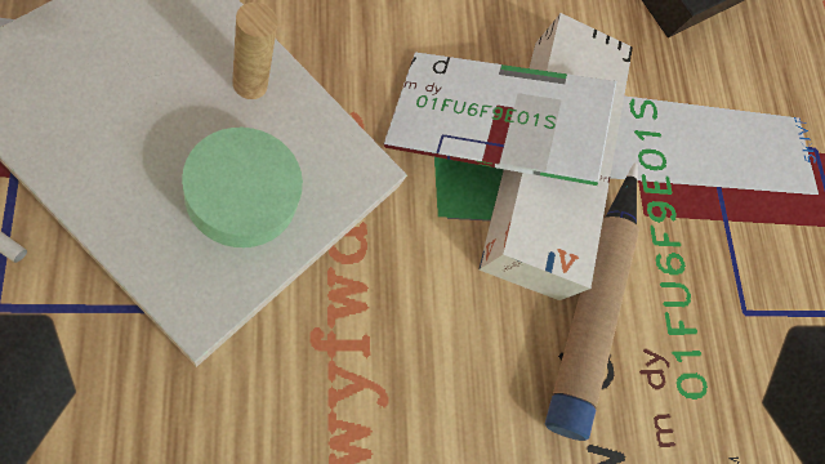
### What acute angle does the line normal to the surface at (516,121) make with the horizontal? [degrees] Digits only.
66

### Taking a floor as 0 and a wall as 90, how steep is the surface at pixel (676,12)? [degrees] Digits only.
90

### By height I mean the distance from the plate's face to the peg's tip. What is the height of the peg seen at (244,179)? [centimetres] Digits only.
1.5

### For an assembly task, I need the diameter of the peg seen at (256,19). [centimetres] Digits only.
1.4

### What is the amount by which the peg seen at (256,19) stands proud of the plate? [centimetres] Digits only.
4.2

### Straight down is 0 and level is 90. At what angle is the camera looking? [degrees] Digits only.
25

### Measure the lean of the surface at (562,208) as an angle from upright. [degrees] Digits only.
90

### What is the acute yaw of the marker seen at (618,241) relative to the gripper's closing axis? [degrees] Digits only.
70

